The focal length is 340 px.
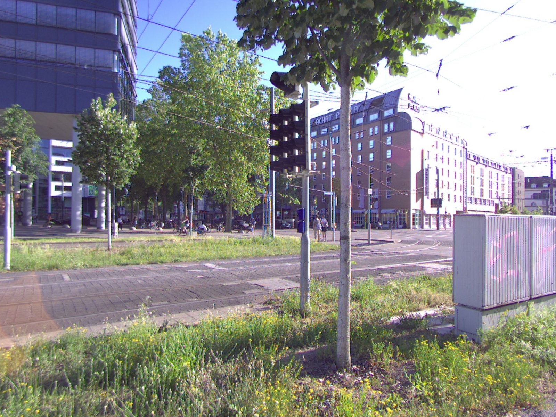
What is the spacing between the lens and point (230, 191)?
127ft

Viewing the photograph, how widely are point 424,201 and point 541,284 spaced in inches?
2956

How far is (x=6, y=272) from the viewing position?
29.7ft

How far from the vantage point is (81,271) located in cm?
950

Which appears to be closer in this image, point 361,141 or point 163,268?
point 163,268

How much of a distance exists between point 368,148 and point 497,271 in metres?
76.9

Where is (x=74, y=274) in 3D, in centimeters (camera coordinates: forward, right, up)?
(908, -558, -172)

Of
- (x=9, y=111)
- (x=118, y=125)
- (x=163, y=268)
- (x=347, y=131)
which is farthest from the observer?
(x=9, y=111)

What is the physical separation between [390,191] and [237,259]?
217 feet

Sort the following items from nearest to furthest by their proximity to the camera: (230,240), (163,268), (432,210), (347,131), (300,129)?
(347,131) < (300,129) < (163,268) < (230,240) < (432,210)

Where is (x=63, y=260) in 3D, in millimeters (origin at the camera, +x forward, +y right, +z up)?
(11194, -7260, -1670)

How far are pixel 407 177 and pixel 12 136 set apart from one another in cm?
6540

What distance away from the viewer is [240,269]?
1034cm

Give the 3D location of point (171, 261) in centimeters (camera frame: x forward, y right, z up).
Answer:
(1197, -381, -181)

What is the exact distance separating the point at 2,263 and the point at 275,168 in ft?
29.9

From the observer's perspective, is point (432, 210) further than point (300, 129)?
Yes

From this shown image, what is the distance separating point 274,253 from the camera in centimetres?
1486

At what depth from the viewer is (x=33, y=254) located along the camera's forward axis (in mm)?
10606

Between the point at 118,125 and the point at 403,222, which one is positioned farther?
the point at 403,222

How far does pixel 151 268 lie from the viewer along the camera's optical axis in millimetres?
10203

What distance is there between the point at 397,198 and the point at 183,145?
52091 millimetres

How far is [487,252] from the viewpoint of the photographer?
420cm

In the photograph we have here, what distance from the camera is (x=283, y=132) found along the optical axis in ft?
19.3
